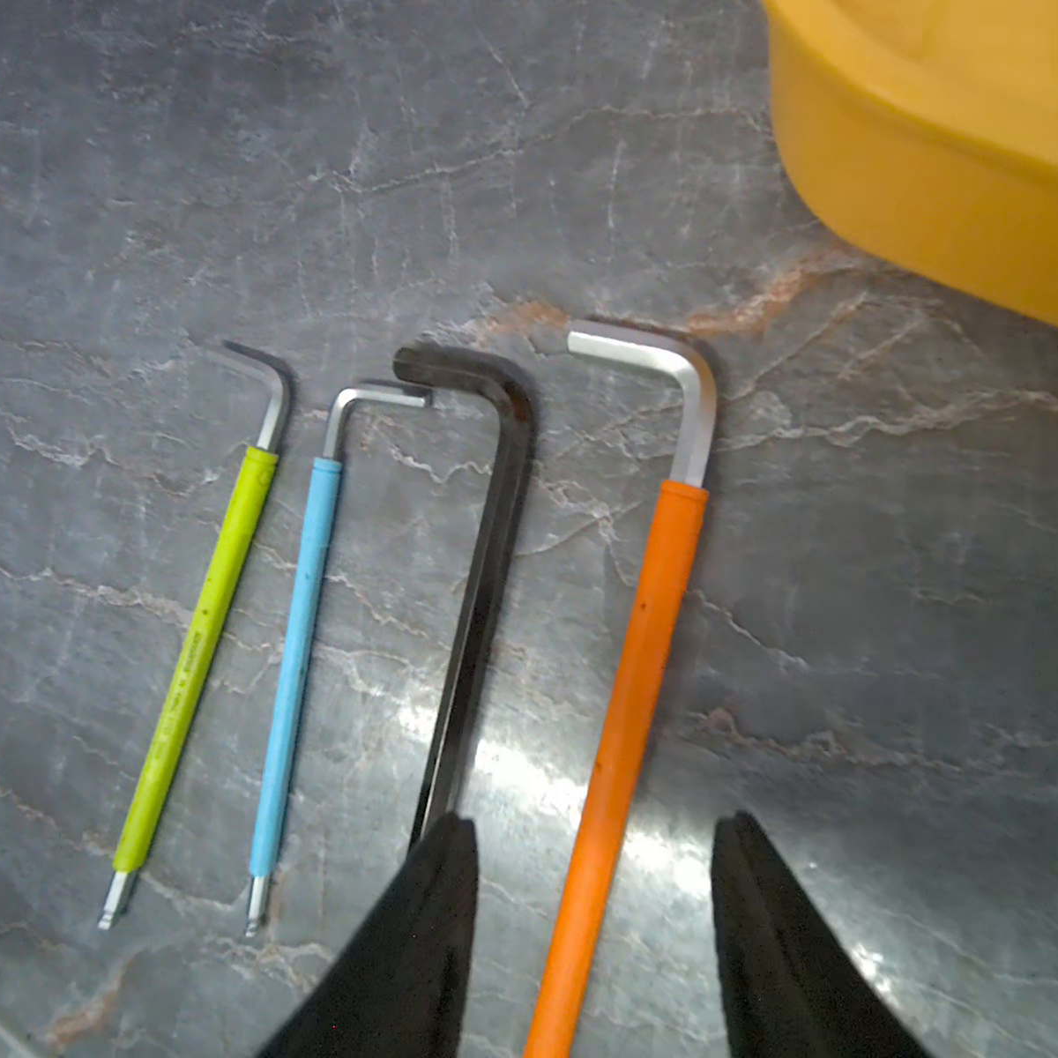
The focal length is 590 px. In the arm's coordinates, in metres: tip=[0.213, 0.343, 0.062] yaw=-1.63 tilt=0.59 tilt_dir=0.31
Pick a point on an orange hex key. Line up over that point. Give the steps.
Orange hex key: at (610, 343)
Going straight down, the gripper lands at: (629, 772)
Gap right in the picture ≈ -0.005 m
Gap up in the picture ≈ 0.094 m
Picture right, in the arm's axes = (cos(yaw), sin(yaw)) = (cos(-1.63), sin(-1.63)) = (-0.059, -0.998)
Picture up, in the arm's axes = (-sin(yaw), cos(yaw)) = (0.998, -0.059)
Move = gap right × picture right + gap up × picture up = -0.005 × (-0.059, -0.998) + 0.094 × (0.998, -0.059) = (0.094, -0.001) m
New position = tip + move = (0.213, 0.343) + (0.094, -0.001) = (0.307, 0.342) m
Distance to move = √(0.094² + (-0.001)²) = 0.094 m
Lined up before moving (within 0.02 m)? 0.094 ≥ 0.02, so no
